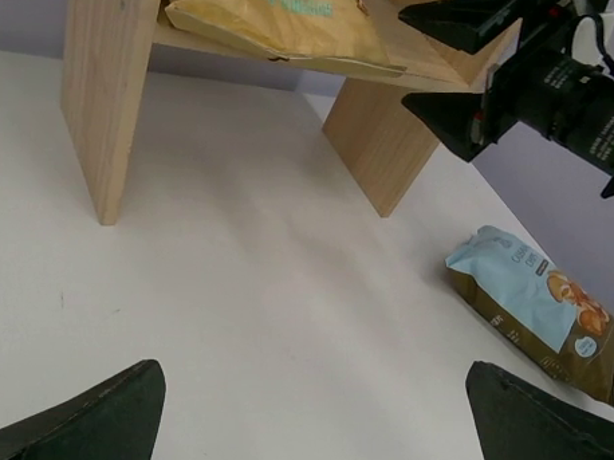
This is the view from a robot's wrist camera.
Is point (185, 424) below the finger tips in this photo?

Yes.

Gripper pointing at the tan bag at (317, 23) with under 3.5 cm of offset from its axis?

No.

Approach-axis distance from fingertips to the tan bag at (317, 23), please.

37.7 cm.

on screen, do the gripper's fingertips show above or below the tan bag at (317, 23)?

Below.

